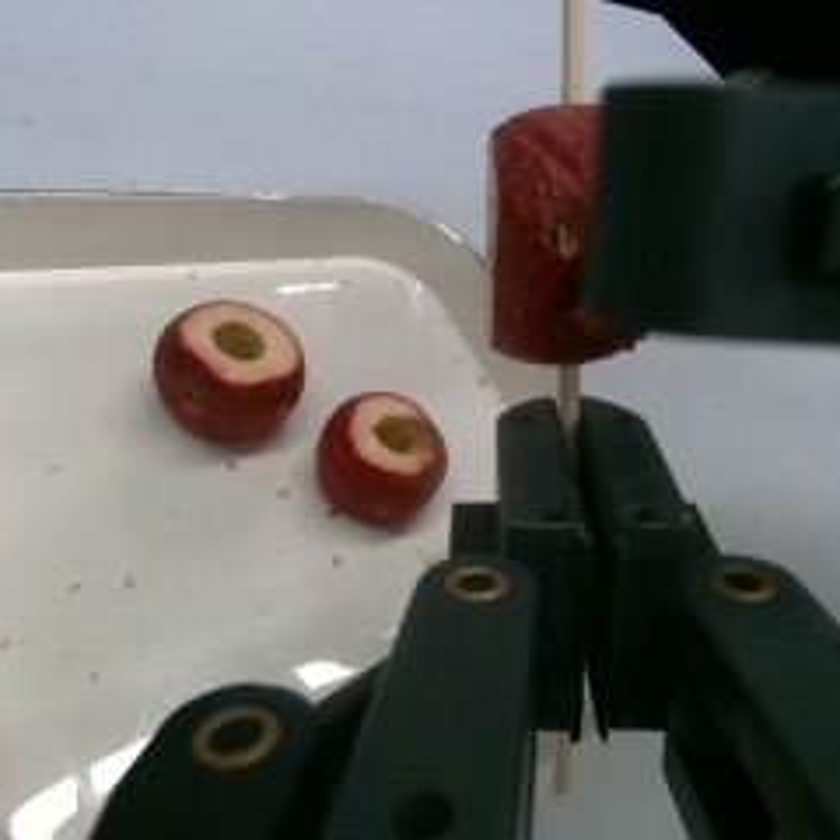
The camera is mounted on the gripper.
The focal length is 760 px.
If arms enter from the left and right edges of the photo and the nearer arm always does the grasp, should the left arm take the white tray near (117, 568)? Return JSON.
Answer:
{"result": "yes"}
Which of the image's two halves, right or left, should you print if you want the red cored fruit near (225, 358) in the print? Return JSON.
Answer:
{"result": "left"}
